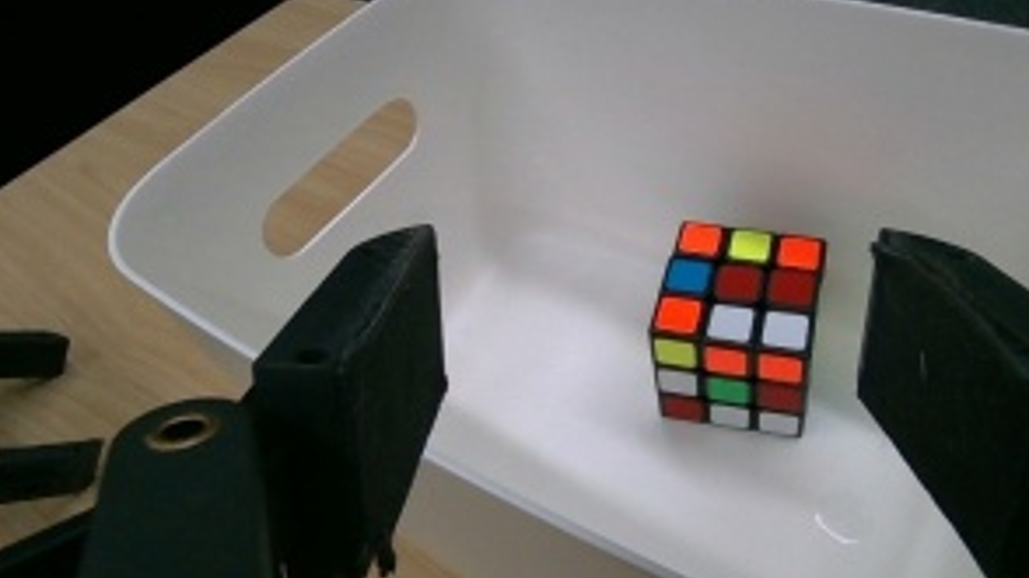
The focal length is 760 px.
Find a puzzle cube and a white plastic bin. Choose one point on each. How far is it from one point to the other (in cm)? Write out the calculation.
Puzzle cube: pixel (743, 274), depth ~ 27.8 cm
White plastic bin: pixel (638, 99), depth ~ 30.4 cm
Gap across the image ~ 7.9 cm
Depth gap = 30.4 - 27.8 = 2.6 cm
Straight-line distance = sqrt(gap across the image**2 + depth gap**2) = sqrt(7.9**2 + 2.6**2) = 8.3 cm
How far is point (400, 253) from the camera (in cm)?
9.4
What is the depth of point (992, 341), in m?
0.077
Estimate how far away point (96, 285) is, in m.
0.423
